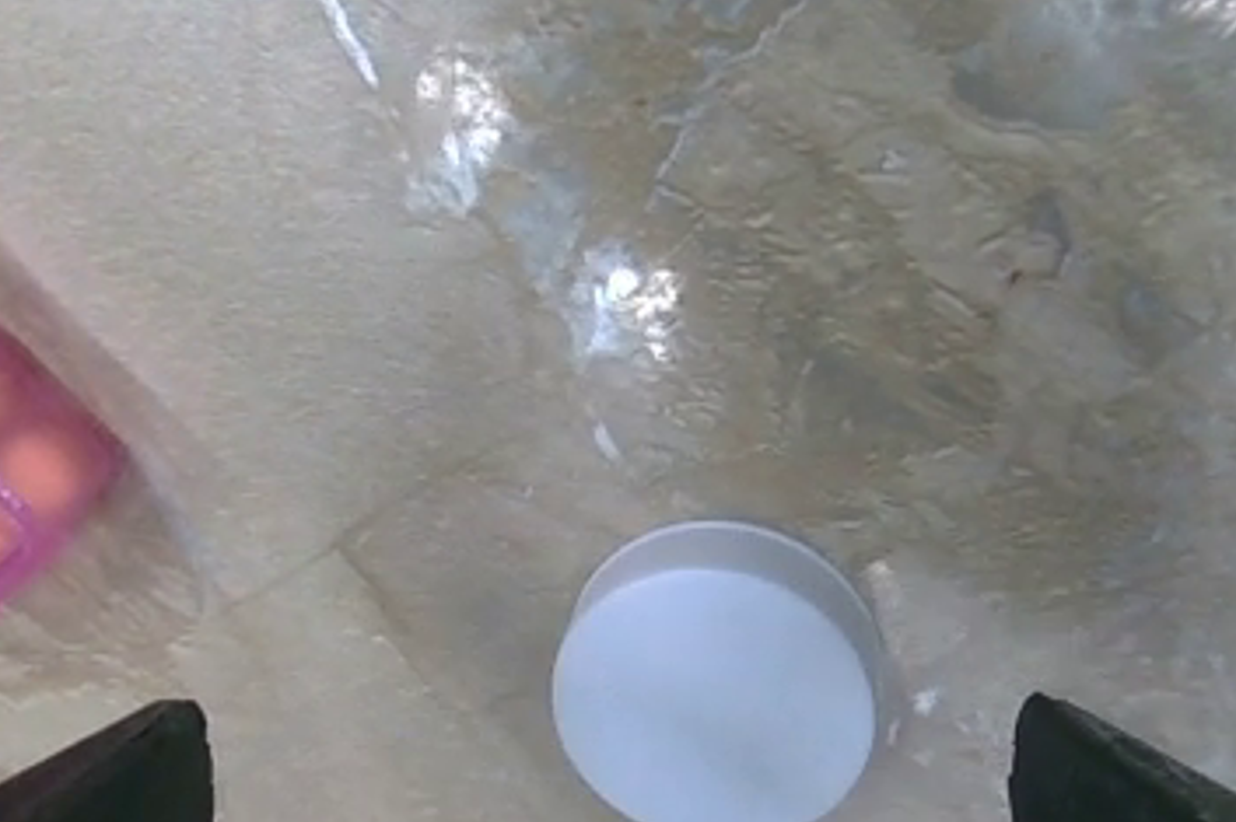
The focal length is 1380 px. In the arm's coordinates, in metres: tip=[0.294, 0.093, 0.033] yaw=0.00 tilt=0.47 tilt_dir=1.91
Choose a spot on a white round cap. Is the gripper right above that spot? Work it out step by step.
White round cap: at (719, 655)
Spot straight below the gripper: (628, 664)
Offset right in the image ≈ 0.010 m
Offset up in the image ≈ 0.002 m
Image right, in the arm's axes = (cos(yaw), sin(yaw)) = (cos(0.00), sin(0.00)) = (1.000, 0.000)
Image up, in the arm's axes = (-sin(yaw), cos(yaw)) = (0.000, 1.000)
Move = offset right × image right + offset up × image up = 0.010 × (1.000, 0.000) + 0.002 × (0.000, 1.000) = (0.010, 0.002) m
Goal = tip + move = (0.294, 0.093) + (0.010, 0.002) = (0.304, 0.095) m
Length of the move = √(0.010² + 0.002²) = 0.010 m
Lined up (within 0.02 m)? 0.010 < 0.02, so yes
